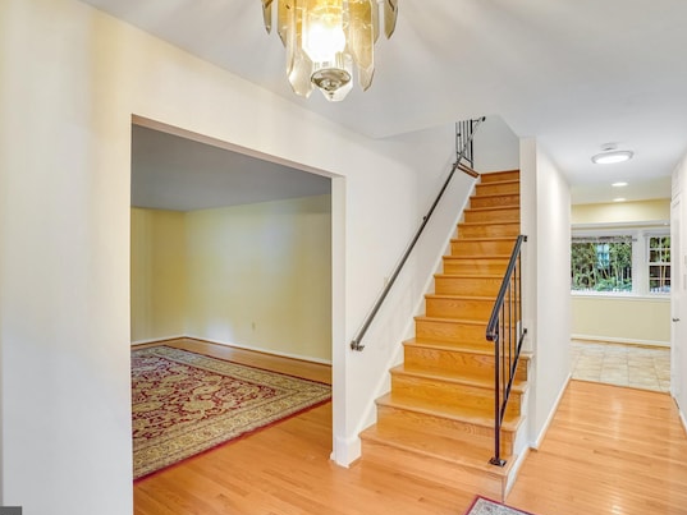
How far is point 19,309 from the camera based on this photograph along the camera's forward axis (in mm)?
1286

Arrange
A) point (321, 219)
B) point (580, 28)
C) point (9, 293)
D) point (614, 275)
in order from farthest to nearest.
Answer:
1. point (614, 275)
2. point (321, 219)
3. point (580, 28)
4. point (9, 293)

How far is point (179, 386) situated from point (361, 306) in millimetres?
2641

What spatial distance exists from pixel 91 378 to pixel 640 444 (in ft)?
12.0

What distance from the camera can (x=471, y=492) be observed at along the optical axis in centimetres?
240

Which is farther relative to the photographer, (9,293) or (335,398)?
(335,398)

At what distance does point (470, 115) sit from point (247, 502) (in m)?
2.65

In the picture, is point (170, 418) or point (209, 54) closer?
point (209, 54)

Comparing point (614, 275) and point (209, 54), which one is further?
point (614, 275)

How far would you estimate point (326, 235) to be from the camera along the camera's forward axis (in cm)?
554

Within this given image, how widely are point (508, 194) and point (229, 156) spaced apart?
9.63 ft

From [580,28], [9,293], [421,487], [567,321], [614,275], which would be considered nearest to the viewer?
[9,293]

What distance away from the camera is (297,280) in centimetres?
584

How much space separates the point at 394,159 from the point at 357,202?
700mm

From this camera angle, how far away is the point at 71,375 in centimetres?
140

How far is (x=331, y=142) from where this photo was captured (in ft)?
8.71

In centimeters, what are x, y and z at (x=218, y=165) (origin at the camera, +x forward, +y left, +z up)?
(388, 120, 87)

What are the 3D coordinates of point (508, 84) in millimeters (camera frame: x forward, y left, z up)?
(2119, -854, 893)

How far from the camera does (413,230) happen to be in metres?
3.61

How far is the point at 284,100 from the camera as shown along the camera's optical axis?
2281 mm

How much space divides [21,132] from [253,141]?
39.5 inches

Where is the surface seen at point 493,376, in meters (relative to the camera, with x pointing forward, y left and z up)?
(2.99, -1.10, -0.88)

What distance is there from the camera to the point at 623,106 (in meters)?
2.37
